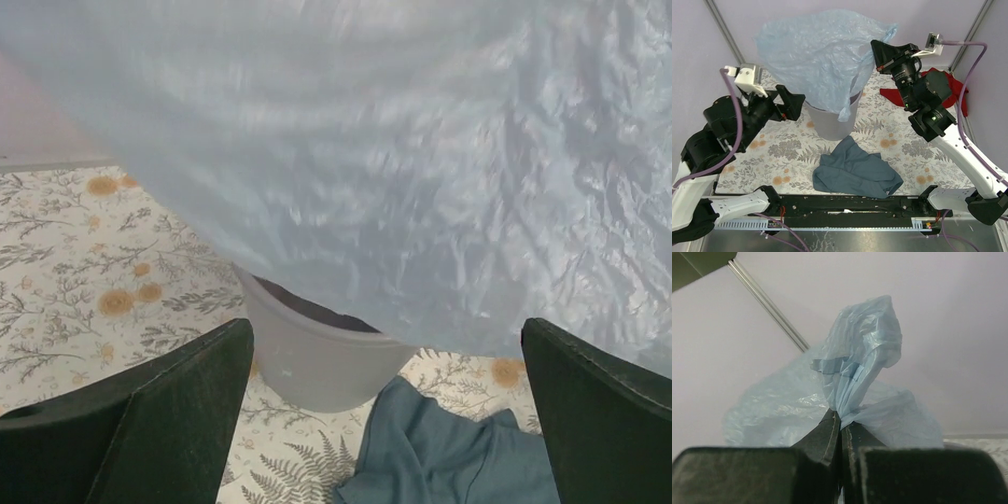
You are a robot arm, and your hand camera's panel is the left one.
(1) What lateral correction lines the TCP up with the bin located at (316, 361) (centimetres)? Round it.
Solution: 7 cm to the left
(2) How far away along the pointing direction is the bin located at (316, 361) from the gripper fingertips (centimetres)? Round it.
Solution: 11 cm
